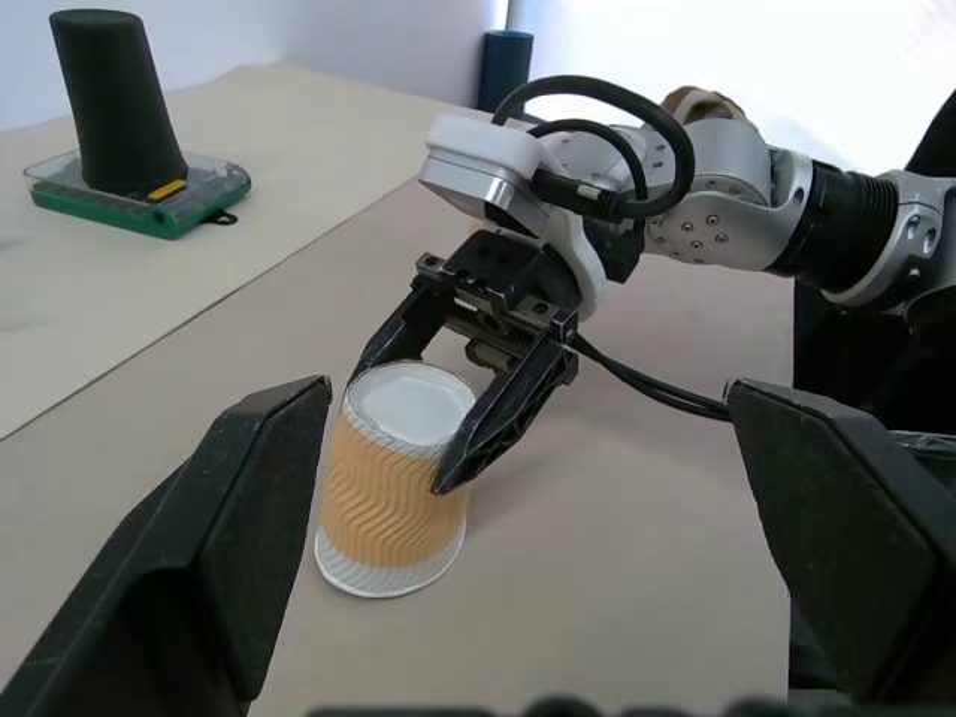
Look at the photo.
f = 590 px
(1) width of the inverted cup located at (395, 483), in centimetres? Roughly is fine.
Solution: Around 6 centimetres
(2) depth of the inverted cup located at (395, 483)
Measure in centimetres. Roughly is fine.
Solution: Around 22 centimetres
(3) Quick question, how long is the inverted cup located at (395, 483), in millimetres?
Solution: Around 106 millimetres
